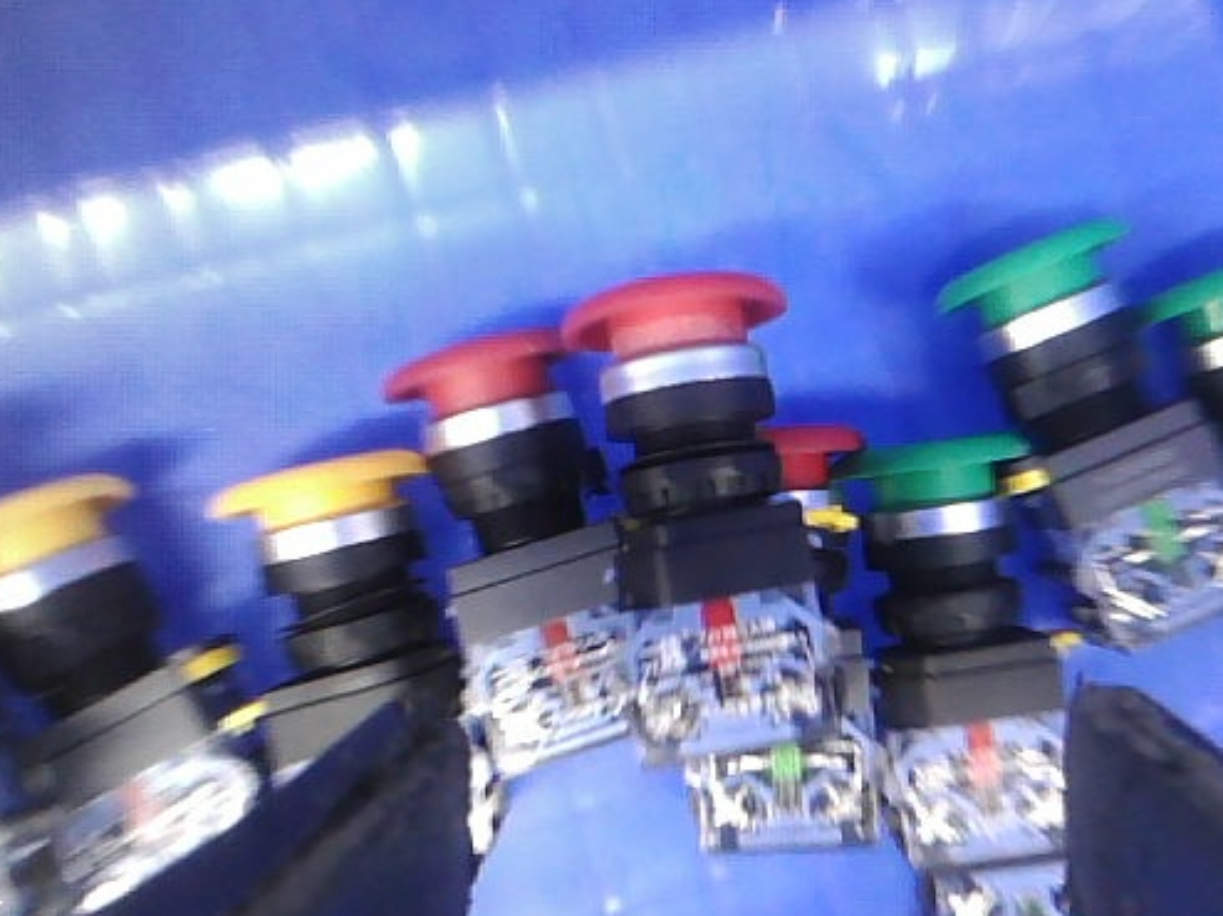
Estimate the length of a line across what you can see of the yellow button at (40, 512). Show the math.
Physical size: about 1.1 cm
Endpoints: (31, 489), (56, 551)
Size in pixels = sqrt((56 - 31)^2 + (551 - 489)^2) = 67 px
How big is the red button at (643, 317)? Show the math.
Physical size: about 3.8 cm
Endpoints: (561, 329), (782, 297)
Size in pixels = sqrt((782 - 561)^2 + (329 - 297)^2) = 223 px
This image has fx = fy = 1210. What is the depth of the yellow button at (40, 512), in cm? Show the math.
Distance = focal length * physical size / size in pixels = 1210 * 1.1 / 67 = 19.9 cm
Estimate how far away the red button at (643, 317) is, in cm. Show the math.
Distance = focal length * physical size / size in pixels = 1210 * 3.8 / 223 = 20.6 cm
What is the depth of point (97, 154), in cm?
24.2
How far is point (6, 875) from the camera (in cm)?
18.1
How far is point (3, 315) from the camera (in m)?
0.237
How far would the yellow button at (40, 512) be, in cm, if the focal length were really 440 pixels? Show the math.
Distance = focal length * physical size / size in pixels = 440 * 1.1 / 67 = 7.2 cm
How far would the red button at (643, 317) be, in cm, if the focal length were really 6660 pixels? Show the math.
Distance = focal length * physical size / size in pixels = 6660 * 3.8 / 223 = 113.5 cm
